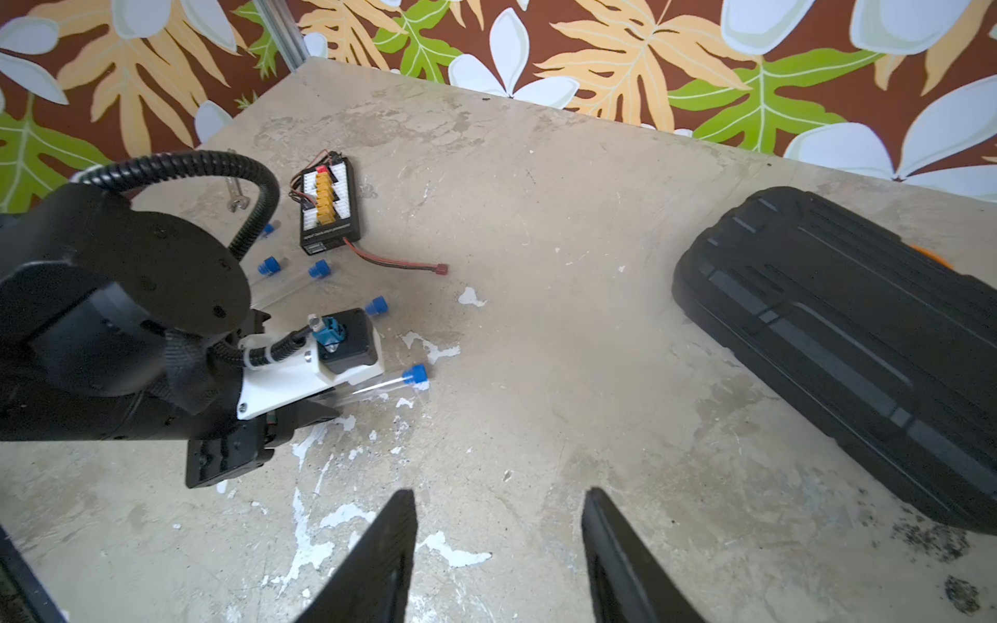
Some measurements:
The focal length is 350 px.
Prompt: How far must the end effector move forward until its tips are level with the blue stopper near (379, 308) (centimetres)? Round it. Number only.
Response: 27

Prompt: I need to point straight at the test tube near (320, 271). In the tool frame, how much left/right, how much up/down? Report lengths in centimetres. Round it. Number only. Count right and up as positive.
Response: [-21, -5]

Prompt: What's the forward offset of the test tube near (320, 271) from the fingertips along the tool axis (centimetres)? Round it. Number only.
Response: 31

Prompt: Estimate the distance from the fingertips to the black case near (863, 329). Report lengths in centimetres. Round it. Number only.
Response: 30

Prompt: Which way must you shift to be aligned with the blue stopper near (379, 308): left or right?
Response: left

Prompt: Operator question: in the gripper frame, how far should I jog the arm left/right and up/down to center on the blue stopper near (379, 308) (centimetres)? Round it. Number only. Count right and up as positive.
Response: [-13, -7]

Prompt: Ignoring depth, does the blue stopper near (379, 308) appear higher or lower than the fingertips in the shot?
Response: higher

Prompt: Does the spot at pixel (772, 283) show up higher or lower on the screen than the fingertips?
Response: higher

